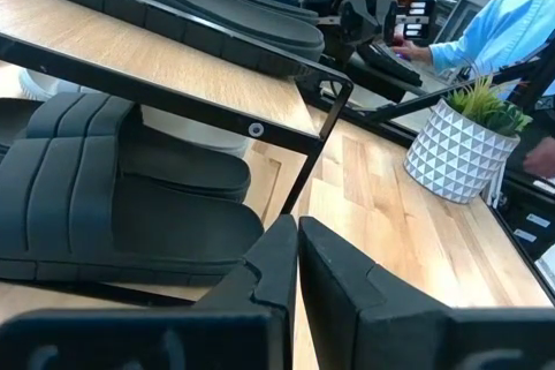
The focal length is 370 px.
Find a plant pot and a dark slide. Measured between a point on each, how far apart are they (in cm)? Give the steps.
Plant pot: at (458, 152), depth ~ 57.0 cm
Dark slide: at (189, 168), depth ~ 34.0 cm
Difference across the image ~ 36.8 cm
Depth difference = 57.0 - 34.0 = 23.0 cm
Distance = sqrt(difference across the image**2 + depth difference**2) = sqrt(36.8**2 + 23.0**2) = 43.4 cm
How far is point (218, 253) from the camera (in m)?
0.273
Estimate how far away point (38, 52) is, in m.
0.156
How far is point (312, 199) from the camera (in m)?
0.405
